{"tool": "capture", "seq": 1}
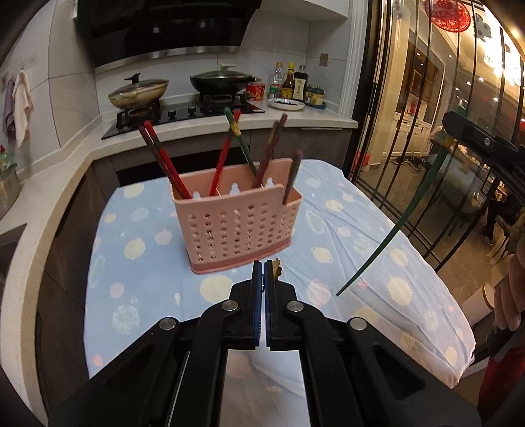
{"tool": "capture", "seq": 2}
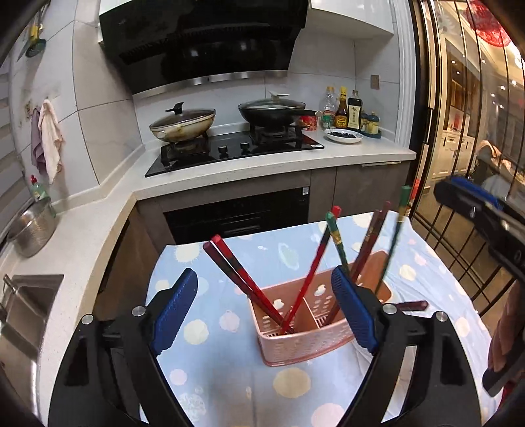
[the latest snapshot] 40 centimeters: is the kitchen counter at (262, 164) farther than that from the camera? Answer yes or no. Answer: yes
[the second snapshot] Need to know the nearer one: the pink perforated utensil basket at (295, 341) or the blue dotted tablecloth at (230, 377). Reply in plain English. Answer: Going with the pink perforated utensil basket.
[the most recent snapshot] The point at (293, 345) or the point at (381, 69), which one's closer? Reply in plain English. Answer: The point at (293, 345) is closest.
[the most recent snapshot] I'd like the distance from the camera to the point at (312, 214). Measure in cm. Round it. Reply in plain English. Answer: About 89 centimeters.
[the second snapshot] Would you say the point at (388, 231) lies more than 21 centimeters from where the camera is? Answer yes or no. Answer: yes
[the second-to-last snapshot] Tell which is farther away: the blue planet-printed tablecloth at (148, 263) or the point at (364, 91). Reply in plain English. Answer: The farther one is the point at (364, 91).
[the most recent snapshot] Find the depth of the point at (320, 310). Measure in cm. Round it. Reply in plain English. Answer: It's roughly 27 centimeters from the lens.
